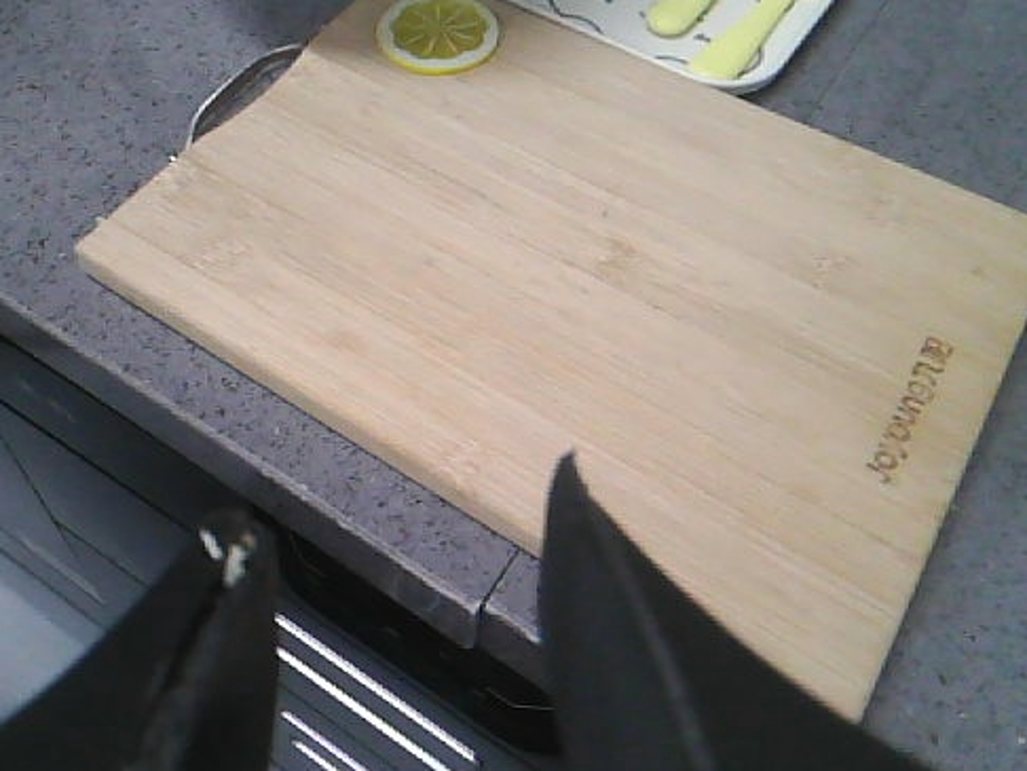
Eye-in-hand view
Confirm or deny: the cutting board at pixel (554, 248) is wider than 10 inches. Reply YES or NO.
YES.

